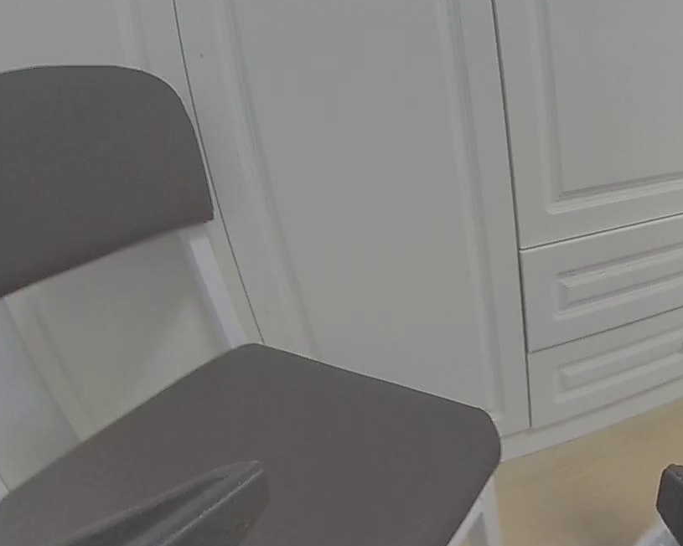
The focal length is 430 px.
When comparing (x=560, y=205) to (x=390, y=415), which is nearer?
(x=390, y=415)

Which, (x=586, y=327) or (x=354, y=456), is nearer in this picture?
(x=354, y=456)

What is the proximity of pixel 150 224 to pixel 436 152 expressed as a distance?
360mm

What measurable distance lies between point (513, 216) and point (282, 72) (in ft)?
1.209

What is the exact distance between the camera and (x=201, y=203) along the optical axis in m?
0.525

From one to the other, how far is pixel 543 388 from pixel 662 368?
274 millimetres

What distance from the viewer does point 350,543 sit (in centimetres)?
25.6

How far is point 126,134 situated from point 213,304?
0.739 feet

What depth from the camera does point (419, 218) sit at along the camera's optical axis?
1.926 feet

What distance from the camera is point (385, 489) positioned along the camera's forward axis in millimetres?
290

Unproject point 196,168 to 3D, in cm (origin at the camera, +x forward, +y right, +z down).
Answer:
(51.6, -17.5, -12.1)

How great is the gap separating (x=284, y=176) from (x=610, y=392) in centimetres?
69.8

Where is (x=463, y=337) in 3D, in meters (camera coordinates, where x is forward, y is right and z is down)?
(0.656, 0.187, 0.102)

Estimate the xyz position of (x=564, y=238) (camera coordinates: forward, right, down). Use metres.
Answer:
(0.595, 0.333, -0.053)

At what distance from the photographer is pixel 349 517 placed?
0.909 feet

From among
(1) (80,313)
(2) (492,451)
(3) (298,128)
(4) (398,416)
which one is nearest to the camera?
(2) (492,451)

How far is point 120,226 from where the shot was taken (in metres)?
0.464

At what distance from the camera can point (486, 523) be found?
35.5cm

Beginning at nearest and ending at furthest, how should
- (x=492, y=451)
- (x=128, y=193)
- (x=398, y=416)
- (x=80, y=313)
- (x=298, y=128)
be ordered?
1. (x=492, y=451)
2. (x=398, y=416)
3. (x=128, y=193)
4. (x=298, y=128)
5. (x=80, y=313)

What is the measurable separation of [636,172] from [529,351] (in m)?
0.342

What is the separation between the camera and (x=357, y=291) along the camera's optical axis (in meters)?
0.627

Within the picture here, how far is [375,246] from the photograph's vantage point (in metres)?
0.602
